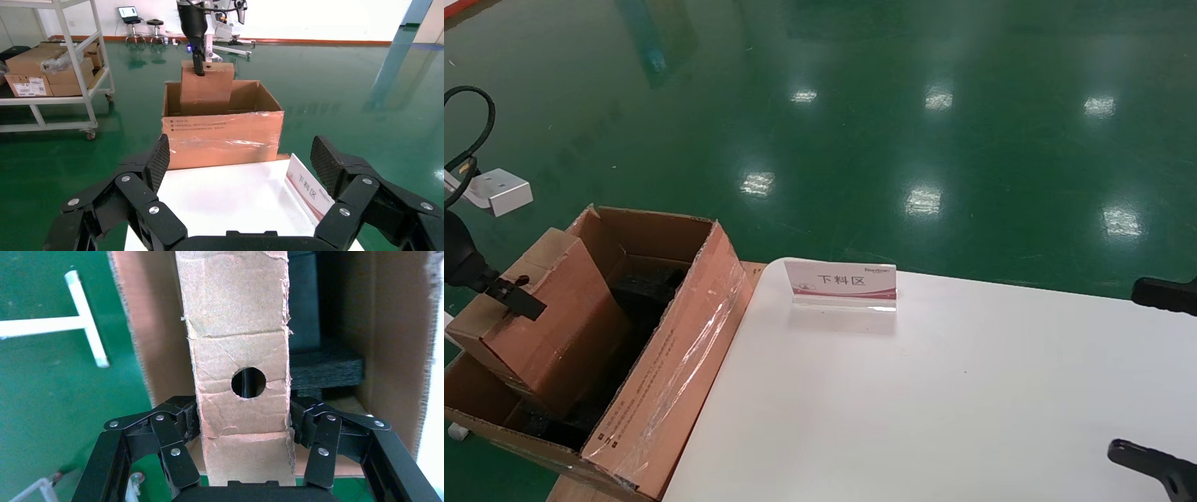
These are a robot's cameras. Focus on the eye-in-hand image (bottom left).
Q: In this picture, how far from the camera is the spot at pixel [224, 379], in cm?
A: 12.7 cm.
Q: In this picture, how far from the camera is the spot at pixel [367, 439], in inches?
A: 4.2 in.
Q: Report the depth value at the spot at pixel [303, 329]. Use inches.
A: 17.4 in.
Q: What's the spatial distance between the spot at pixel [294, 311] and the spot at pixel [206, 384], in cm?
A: 36.3 cm.
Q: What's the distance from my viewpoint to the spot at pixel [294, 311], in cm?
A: 43.2 cm.
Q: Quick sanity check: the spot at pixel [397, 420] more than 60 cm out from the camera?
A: No.
